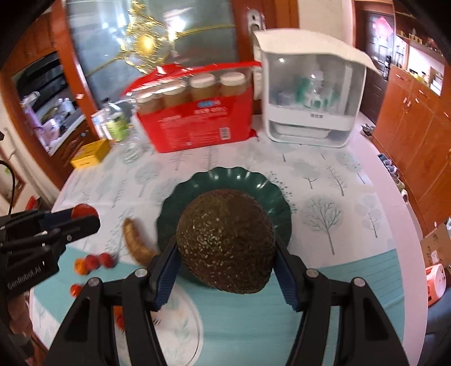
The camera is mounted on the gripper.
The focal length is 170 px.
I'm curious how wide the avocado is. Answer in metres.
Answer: My estimate is 0.060 m.
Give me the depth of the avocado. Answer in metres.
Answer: I'd say 0.083 m.
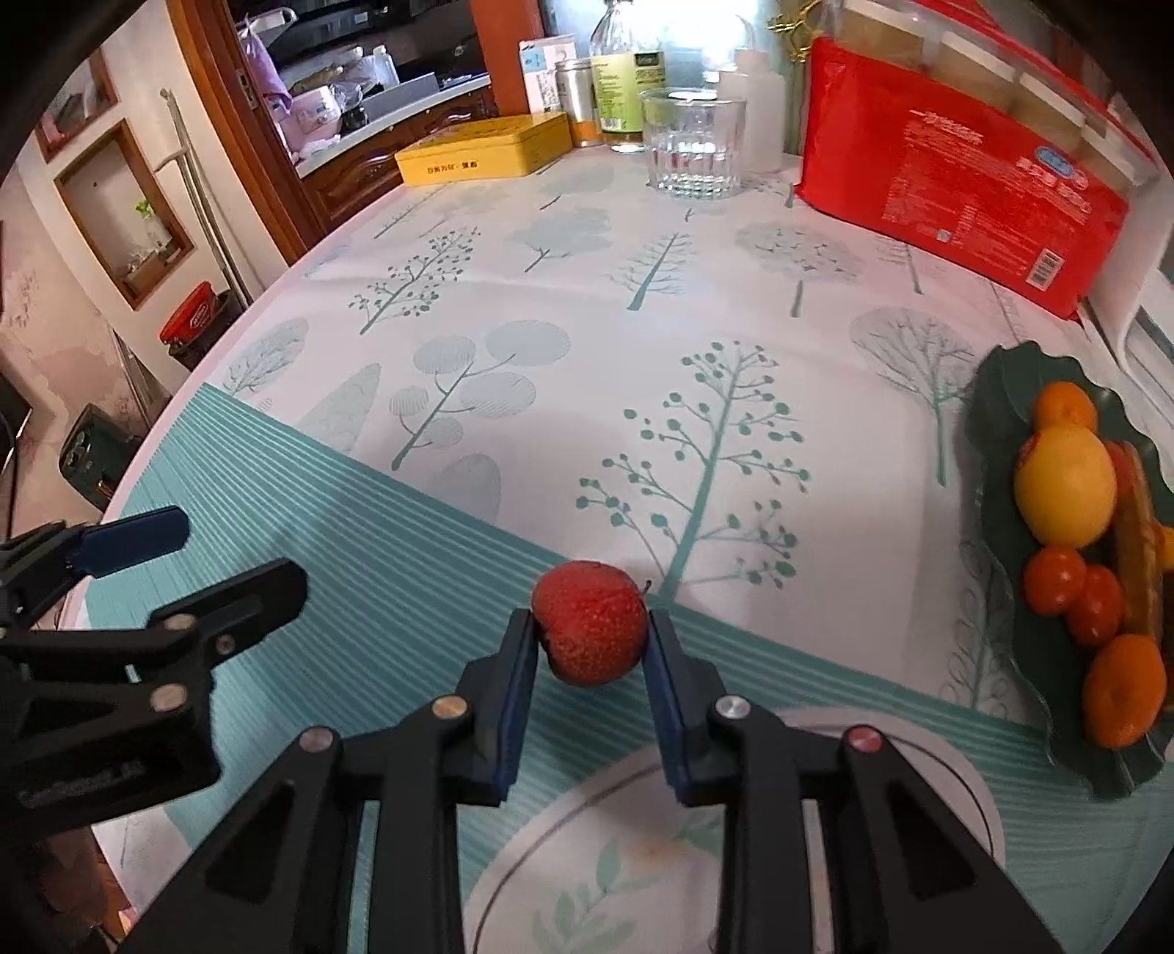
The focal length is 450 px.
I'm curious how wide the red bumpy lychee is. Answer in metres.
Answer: My estimate is 0.029 m.
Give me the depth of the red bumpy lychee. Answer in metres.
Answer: I'd say 0.107 m.
